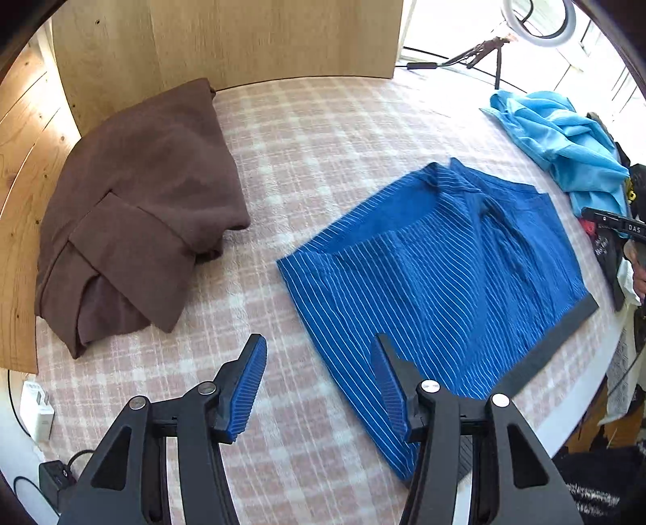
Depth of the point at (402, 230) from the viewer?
199 millimeters.
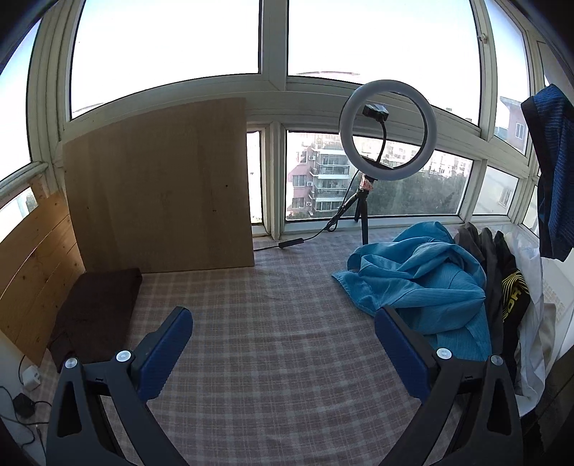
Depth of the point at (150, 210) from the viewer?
457 millimeters.
